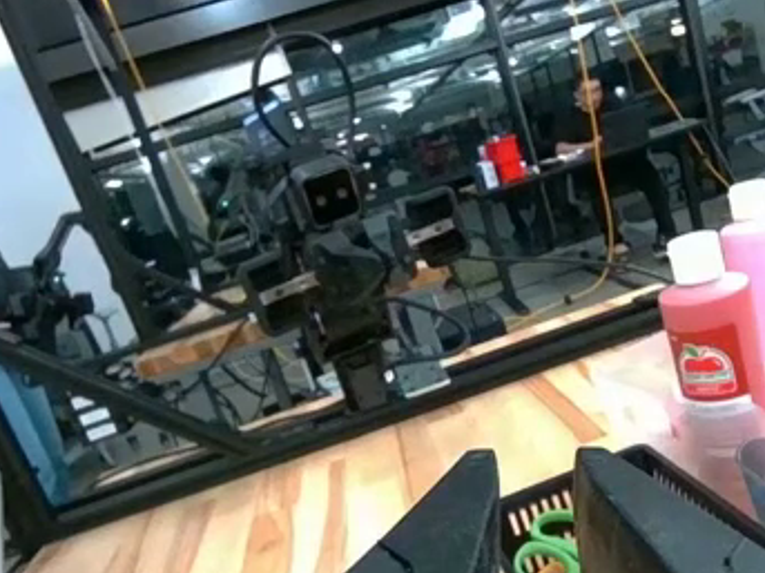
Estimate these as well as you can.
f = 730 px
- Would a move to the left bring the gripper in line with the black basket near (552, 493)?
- No.
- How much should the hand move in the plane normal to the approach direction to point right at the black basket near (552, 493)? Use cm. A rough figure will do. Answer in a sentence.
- The gripper should go 3 centimeters to the right and 16 centimeters down.
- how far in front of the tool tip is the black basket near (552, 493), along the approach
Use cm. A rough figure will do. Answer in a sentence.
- Projected onto the approach axis, the distance from the fingertips to the black basket near (552, 493) comes to 28 centimeters.
